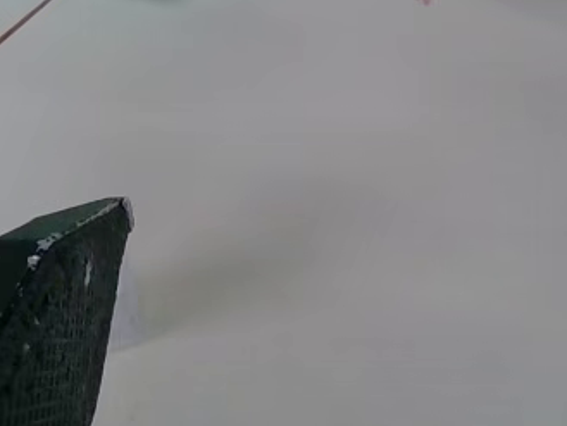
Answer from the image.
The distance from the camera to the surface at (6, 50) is 25.5 centimeters.
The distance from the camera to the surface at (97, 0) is 27.4 centimeters.
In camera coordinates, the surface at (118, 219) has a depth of 10.1 centimeters.
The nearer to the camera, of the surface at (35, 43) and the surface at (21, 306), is the surface at (21, 306).
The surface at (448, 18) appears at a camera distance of 27.8 centimeters.
